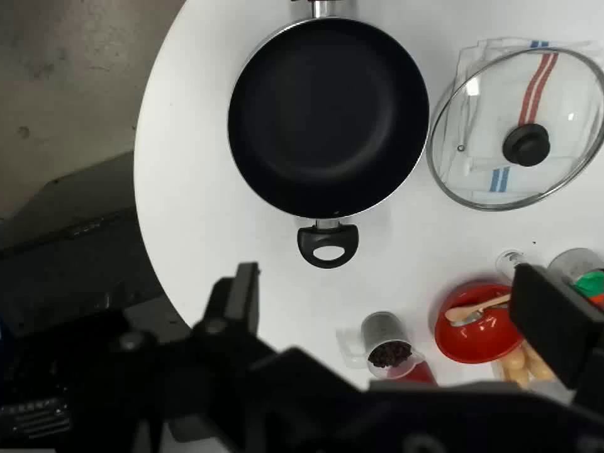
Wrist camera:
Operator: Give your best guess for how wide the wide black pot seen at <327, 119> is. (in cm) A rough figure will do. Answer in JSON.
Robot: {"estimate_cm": 25}
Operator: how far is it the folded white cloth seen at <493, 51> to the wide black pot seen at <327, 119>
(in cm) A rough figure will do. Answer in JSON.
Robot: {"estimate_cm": 24}
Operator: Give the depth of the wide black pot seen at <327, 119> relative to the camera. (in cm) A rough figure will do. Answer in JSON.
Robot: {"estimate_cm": 66}
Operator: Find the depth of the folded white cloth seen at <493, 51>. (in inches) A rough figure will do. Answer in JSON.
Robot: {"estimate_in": 25}
